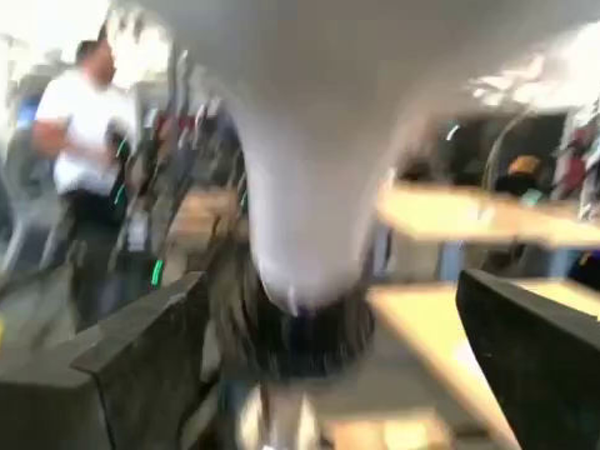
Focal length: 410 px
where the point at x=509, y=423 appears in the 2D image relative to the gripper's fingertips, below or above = below
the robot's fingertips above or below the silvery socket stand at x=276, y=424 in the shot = above
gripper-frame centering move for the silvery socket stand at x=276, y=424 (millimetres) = left 20, down 97
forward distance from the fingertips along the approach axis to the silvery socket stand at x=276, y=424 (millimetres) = 47
